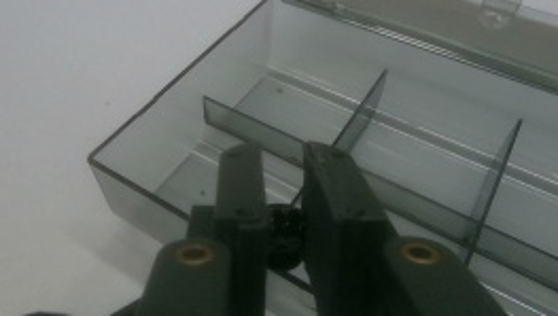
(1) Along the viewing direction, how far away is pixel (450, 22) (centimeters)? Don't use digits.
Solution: twenty-nine centimetres
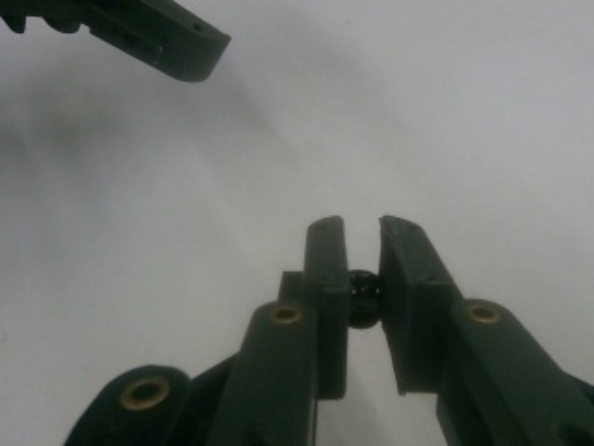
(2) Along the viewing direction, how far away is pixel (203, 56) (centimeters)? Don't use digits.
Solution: fourteen centimetres
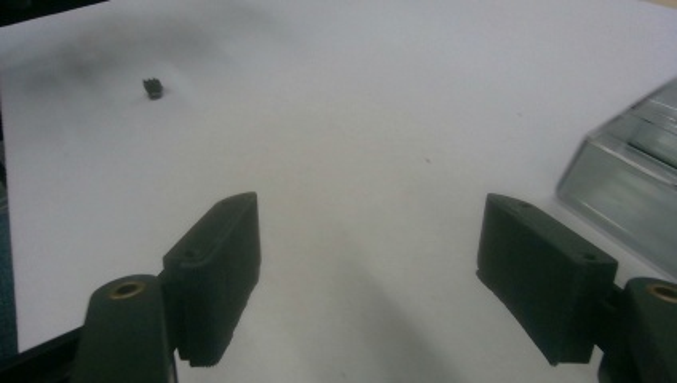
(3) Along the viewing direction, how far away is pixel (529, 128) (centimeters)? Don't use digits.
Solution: twenty-one centimetres
